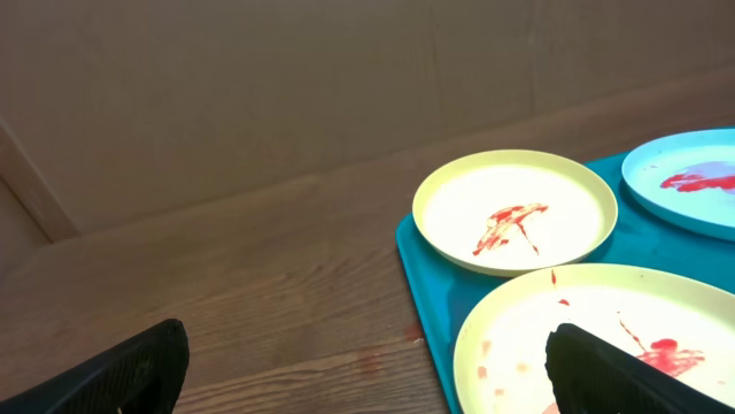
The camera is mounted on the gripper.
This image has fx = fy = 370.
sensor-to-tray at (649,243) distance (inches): 12.3
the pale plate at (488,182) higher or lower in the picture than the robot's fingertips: higher
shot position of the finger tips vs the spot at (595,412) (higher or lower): higher
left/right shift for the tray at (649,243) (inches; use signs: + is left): -9.3
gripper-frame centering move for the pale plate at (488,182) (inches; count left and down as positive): -5.3, 3.4
